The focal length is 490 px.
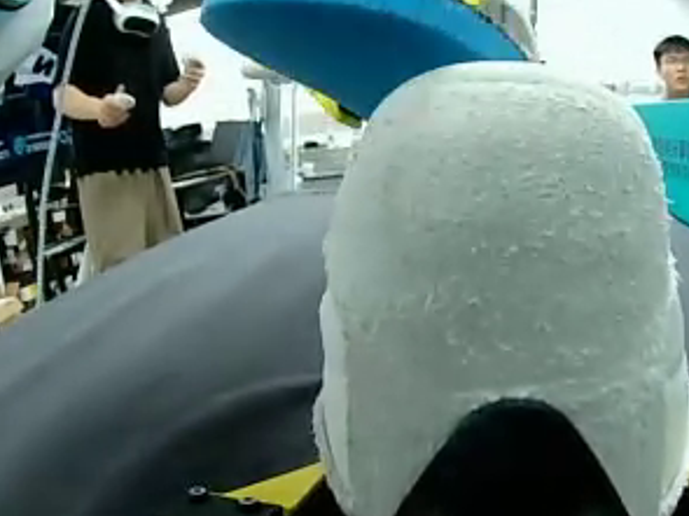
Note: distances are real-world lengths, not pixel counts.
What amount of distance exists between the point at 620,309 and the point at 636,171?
0.023 m

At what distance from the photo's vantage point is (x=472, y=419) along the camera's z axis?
0.219 ft

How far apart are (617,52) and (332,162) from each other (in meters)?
2.910

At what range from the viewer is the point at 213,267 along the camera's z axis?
0.476 m

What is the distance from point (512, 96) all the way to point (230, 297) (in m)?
0.326

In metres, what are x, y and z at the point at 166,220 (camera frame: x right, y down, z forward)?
(-0.640, -0.134, 1.666)

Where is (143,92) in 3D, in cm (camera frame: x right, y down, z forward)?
(-71.3, -54.2, 150.3)

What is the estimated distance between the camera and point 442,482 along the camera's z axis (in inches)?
2.61

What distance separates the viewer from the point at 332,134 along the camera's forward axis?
477.4 centimetres

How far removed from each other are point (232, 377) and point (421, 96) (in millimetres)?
200

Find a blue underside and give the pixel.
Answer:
[344, 31]

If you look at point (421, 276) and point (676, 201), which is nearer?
point (421, 276)

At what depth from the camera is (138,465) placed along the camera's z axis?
0.577 ft

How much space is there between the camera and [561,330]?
6.6 cm

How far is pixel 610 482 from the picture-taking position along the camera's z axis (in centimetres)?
6.2

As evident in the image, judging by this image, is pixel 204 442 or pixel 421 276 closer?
pixel 421 276

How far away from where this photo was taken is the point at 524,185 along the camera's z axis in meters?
0.068

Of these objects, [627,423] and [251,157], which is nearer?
[627,423]
